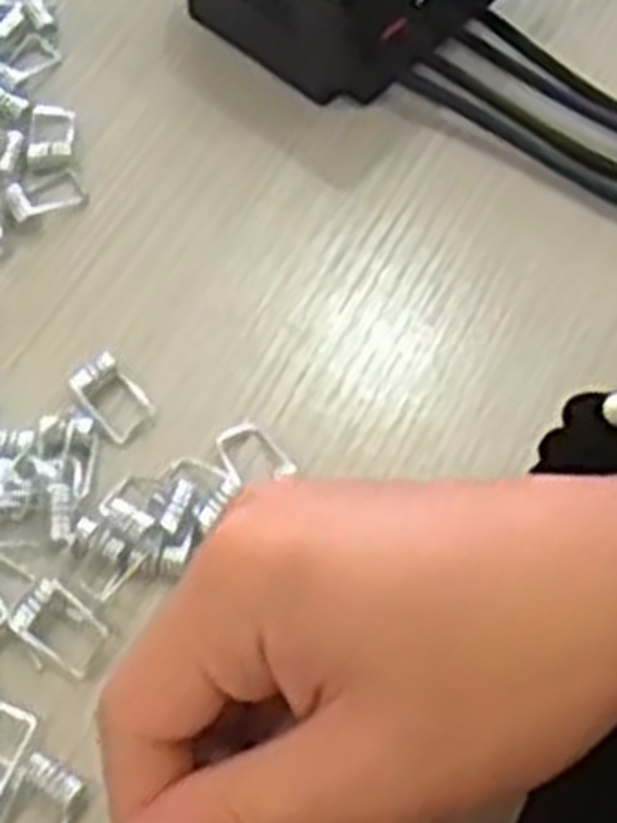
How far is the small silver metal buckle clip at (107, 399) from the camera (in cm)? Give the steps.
Edges: (82, 365), (140, 435)
Actual size ~ 2.4 cm
Size in pixels = sqrt((140 - 82)**2 + (435 - 365)**2) = 91 px
Focal length ~ 1410 px
Depth = focal length * actual size / size in pixels = 1410 * 2.4 / 91 = 37.2 cm
